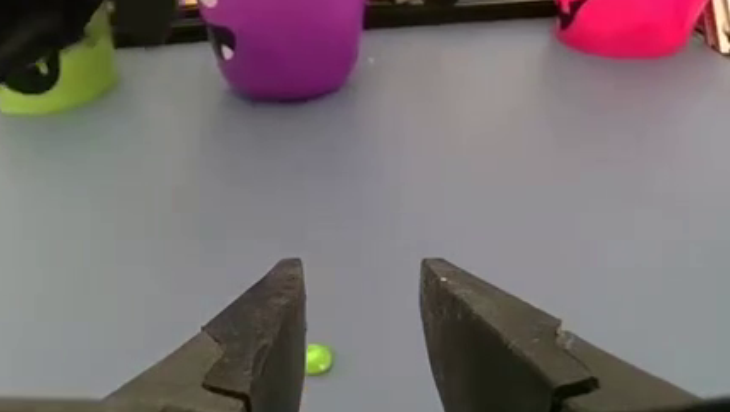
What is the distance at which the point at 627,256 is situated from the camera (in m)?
0.296

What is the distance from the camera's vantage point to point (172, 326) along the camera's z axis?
26.1 centimetres

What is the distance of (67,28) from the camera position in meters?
0.189

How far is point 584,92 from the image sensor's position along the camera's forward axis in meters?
0.441

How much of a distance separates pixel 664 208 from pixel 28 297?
35.2cm

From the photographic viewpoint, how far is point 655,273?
0.285 metres

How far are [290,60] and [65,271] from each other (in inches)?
8.41

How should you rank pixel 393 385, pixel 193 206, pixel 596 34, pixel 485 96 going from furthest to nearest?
1. pixel 596 34
2. pixel 485 96
3. pixel 193 206
4. pixel 393 385

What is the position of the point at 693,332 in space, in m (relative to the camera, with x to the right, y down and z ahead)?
(0.143, 0.056, 0.256)

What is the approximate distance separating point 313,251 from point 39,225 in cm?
17.4

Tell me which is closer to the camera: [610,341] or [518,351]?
[518,351]

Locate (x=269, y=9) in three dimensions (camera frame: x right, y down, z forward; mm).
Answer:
(-66, -134, 370)

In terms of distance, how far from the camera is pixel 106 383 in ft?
0.768

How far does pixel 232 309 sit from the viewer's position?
81 millimetres

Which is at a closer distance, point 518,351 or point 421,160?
point 518,351

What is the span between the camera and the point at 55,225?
12.69 inches

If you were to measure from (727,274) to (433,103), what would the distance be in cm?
22.5

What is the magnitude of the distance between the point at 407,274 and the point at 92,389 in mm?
158

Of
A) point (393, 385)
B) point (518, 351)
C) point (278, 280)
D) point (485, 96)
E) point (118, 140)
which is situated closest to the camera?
point (518, 351)

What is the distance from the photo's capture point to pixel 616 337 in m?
0.254

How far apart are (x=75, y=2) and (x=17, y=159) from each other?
0.259 metres

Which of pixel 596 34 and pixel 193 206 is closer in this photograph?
pixel 193 206

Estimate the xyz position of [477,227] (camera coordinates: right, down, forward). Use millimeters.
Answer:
(62, 12, 316)
